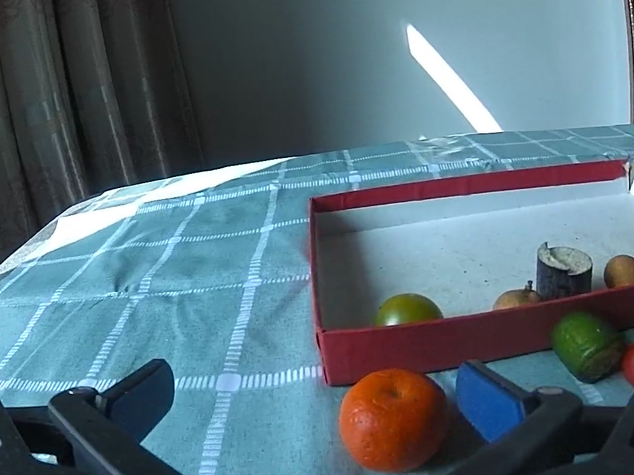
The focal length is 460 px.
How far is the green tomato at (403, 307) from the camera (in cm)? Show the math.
Physical size ≈ 2.9 cm
Edge pixels: (377, 311), (435, 304)
Size in pixels = sqrt((435 - 377)^2 + (311 - 304)^2) = 58 px
Distance = focal length * physical size / size in pixels = 460 * 2.9 / 58 = 23.0 cm
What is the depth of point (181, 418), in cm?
21.2
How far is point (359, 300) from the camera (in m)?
0.286
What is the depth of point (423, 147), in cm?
61.9
